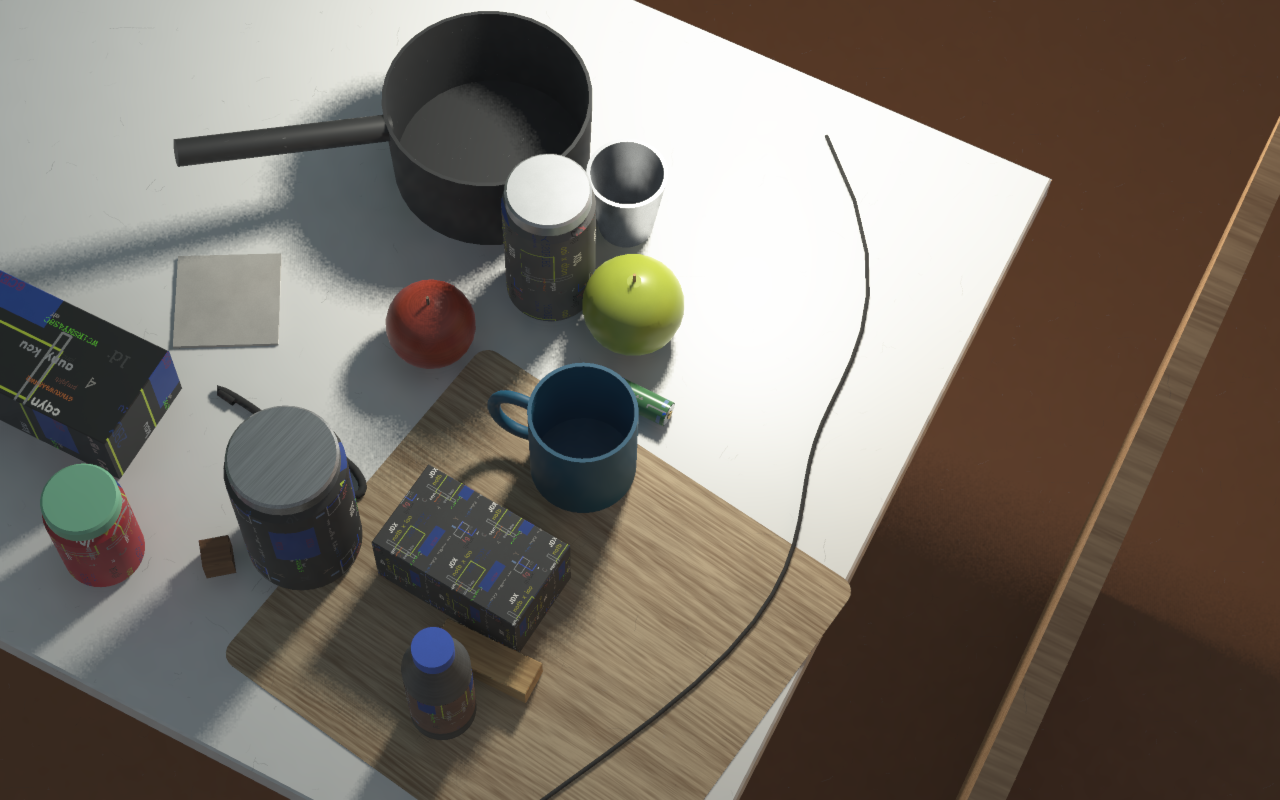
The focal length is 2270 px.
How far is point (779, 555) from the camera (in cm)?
174.9
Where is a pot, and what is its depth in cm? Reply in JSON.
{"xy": [452, 119], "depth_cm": 192.1}
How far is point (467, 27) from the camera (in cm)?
187.2
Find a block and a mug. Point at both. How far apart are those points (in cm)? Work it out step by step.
Block: at (497, 662), depth ≈ 168.4 cm
Mug: at (580, 429), depth ≈ 179.0 cm
Difference in the image plane ≈ 18.2 cm
Depth difference = 179.0 - 168.4 = 10.6 cm
Total distance = sqrt(difference in the image plane^2 + depth difference^2) = sqrt(18.2^2 + 10.6^2) = 21.1 cm
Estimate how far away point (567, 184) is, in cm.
172.5
